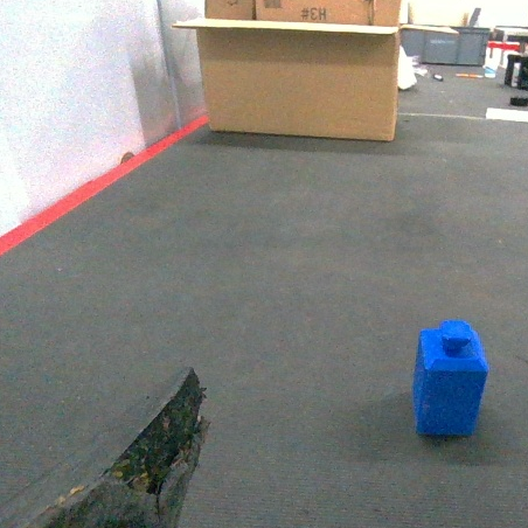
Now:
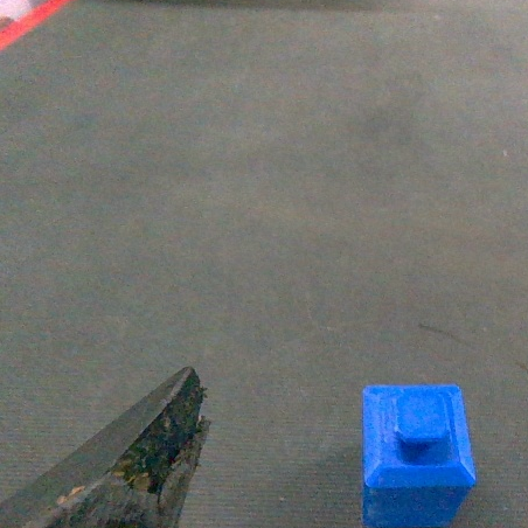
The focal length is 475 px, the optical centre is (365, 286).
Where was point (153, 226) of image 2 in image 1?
[255, 274]
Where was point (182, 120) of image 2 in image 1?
[266, 216]
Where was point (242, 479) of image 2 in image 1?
[335, 406]
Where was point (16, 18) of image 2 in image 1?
[136, 153]
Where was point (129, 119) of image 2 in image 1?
[228, 214]
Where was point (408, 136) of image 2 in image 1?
[429, 230]
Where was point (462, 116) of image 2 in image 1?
[467, 219]
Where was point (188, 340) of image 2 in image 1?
[290, 335]
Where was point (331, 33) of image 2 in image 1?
[367, 167]
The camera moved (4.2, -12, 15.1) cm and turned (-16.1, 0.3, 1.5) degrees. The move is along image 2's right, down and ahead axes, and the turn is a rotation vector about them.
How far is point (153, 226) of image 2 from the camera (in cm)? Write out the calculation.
Match in image 1: (255, 274)
Lens distortion: small
Corrected for the turn = (255, 274) rotated by (16.1, -0.3, -1.5) degrees = (245, 139)
Shift in x = 245 - 153 = 92 px
Pixels from centre = 245 - 365 = -120 px
Depth = (focal length * move right - pixels from centre * move ahead) / shift = (475 * 4.2 - (-120) * 15.1) / 92 = (1995 - (-1812)) / 92 = 3807 / 92 = 41.4 cm
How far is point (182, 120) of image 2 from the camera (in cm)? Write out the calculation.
Match in image 1: (266, 216)
Lens distortion: small
Corrected for the turn = (266, 216) rotated by (16.1, -0.3, -1.5) degrees = (251, 73)
Shift in x = 251 - 182 = 69 px
Pixels from centre = 251 - 365 = -114 px
Depth = (focal length * move right - pixels from centre * move ahead) / shift = (475 * 4.2 - (-114) * 15.1) / 69 = (1995 - (-1721.4)) / 69 = 3716.4 / 69 = 53.9 cm
